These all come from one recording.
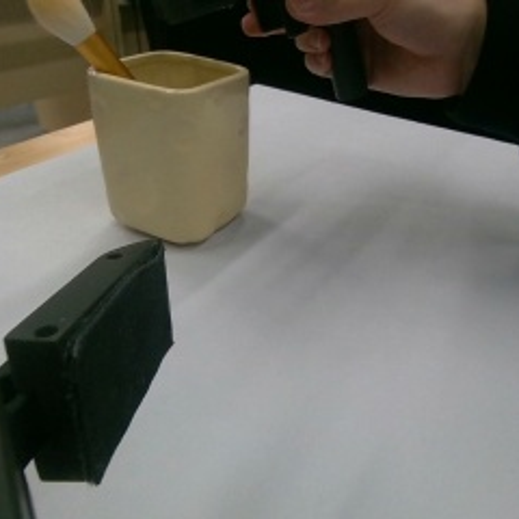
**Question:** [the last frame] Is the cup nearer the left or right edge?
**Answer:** left

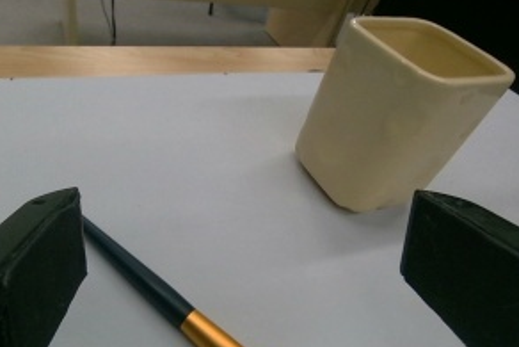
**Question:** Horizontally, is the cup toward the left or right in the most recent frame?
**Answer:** right

